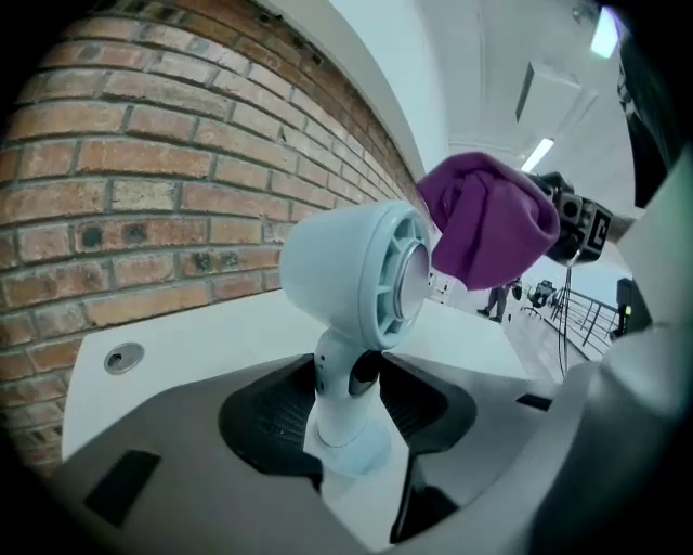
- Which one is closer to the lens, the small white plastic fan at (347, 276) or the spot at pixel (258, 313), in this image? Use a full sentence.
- From the camera's viewpoint, the closer of the small white plastic fan at (347, 276) and the spot at pixel (258, 313) is the small white plastic fan at (347, 276).
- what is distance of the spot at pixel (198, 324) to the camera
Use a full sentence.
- Along the camera's viewing axis, the spot at pixel (198, 324) is 0.220 m out.
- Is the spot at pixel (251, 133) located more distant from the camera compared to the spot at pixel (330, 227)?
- Yes.
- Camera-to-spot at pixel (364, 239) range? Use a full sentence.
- The camera's distance to the spot at pixel (364, 239) comes out to 0.060 m.
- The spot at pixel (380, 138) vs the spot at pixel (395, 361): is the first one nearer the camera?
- No.
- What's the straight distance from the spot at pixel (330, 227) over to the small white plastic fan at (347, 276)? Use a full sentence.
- A straight line from the spot at pixel (330, 227) to the small white plastic fan at (347, 276) would be 0.024 m long.
